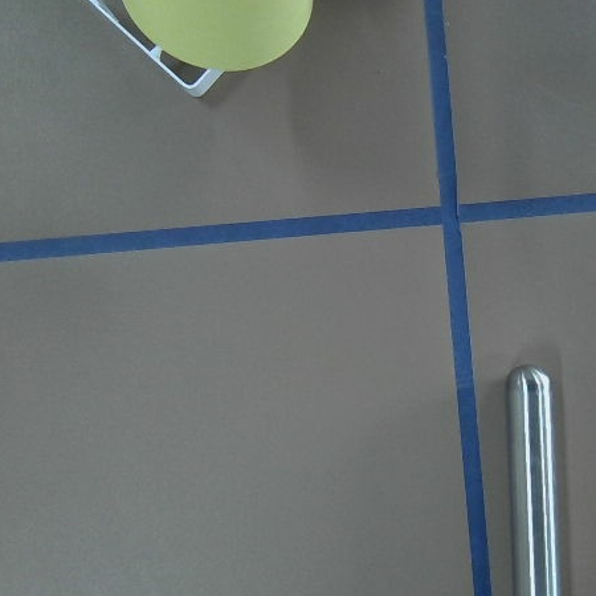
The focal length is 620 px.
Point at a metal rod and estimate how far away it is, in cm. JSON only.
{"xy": [533, 533], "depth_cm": 32.7}
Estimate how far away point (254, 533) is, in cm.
32.7
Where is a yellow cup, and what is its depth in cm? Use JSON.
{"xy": [212, 32], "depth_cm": 22.2}
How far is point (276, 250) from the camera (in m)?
0.323
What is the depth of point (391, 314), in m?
0.328
